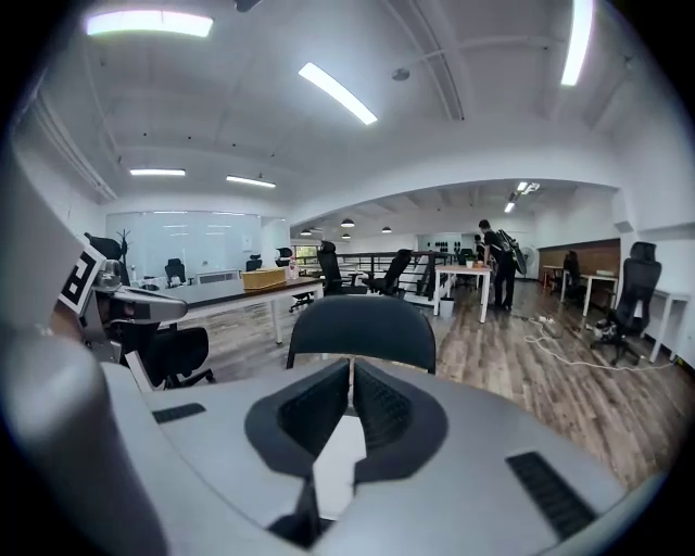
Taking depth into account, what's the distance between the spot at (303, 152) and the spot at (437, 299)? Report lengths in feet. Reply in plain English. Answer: roughly 14.9 feet
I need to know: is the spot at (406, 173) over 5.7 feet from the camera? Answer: yes
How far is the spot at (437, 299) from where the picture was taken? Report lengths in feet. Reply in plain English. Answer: 7.7 feet, roughly.
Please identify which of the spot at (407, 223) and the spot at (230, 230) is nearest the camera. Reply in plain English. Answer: The spot at (230, 230) sits closer.
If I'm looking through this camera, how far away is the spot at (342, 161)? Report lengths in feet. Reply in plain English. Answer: Roughly 11.7 feet from the viewpoint.
